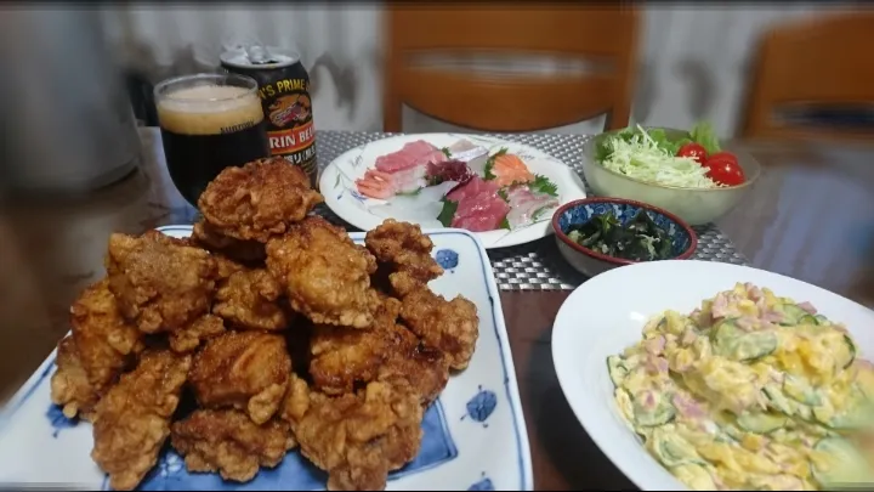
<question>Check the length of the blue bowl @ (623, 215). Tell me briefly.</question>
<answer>About 11 cm, I think.</answer>
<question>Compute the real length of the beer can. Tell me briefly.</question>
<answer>Somewhere around 13 cm.</answer>
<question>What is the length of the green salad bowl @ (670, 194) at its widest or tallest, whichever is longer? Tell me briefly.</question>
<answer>About 14 cm, I think.</answer>
